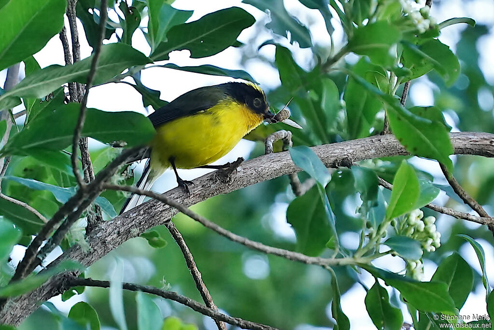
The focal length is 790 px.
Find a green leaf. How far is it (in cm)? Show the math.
Pixel: (62, 193)
Edges: (5, 175), (114, 209)
Size in the image = √((114 − 5)² + (209 − 175)²) = 114 px
Physical size ≈ 6.6 cm
Depth = focal length × physical size ÷ size in the image = 790 × 6.6 ÷ 114 = 45.7 cm
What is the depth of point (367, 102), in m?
0.534
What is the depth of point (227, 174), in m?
0.508
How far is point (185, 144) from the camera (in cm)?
60.4
